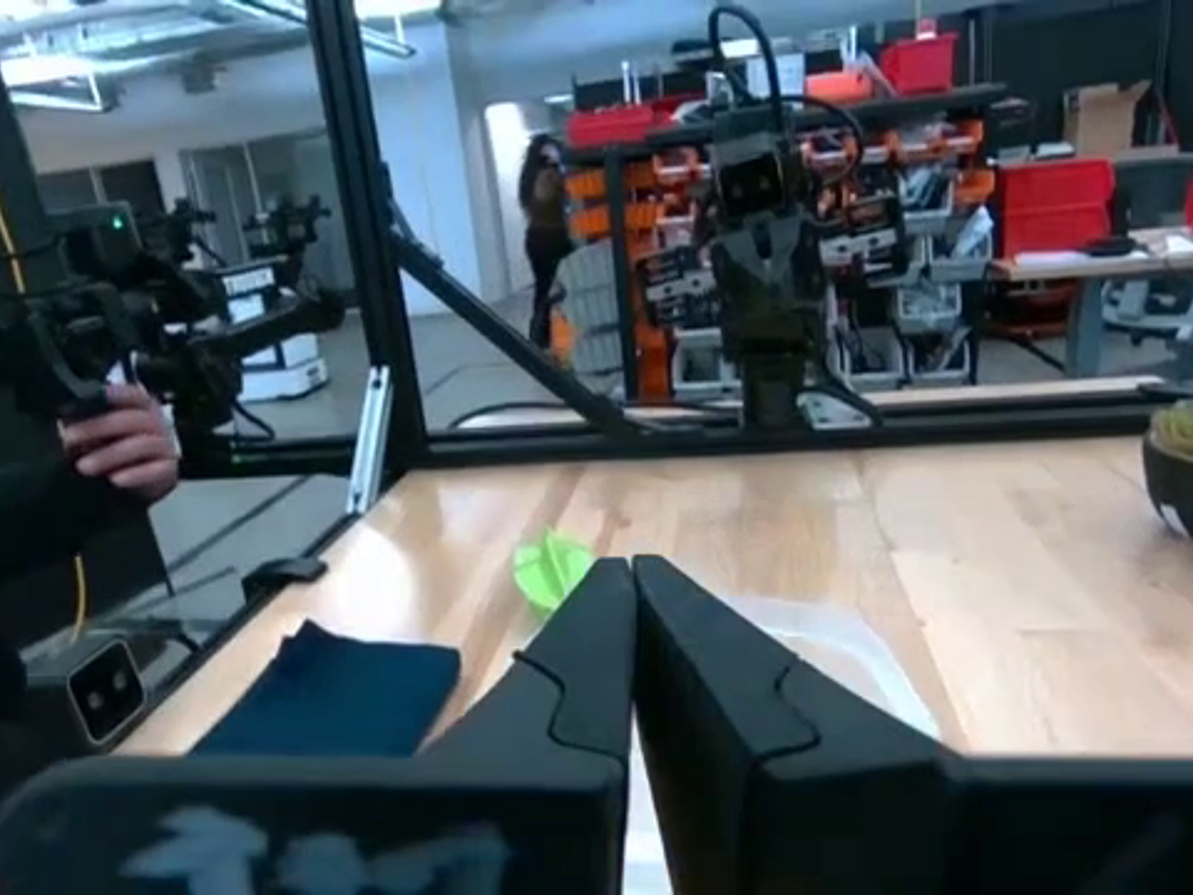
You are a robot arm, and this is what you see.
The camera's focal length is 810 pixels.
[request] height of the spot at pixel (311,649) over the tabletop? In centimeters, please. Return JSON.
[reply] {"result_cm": 2.8}
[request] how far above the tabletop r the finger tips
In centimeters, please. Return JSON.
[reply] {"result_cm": 20.6}
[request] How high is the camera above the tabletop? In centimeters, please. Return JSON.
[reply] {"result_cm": 26.1}
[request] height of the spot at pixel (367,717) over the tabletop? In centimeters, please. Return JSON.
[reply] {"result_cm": 1.7}
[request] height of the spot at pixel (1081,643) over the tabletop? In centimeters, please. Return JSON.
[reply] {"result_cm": 0.0}
